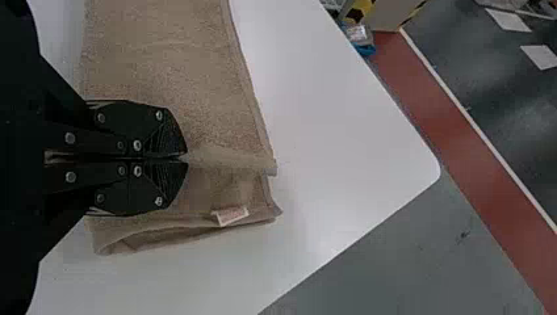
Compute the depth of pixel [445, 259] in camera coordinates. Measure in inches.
approx. 62.0 in
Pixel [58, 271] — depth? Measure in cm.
approx. 20.5 cm
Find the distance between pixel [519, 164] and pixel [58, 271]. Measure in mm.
approx. 3294 mm
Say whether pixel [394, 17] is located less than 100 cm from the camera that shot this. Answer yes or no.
no
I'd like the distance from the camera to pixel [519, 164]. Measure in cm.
approx. 255.7 cm
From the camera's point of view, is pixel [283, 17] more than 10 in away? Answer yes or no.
yes
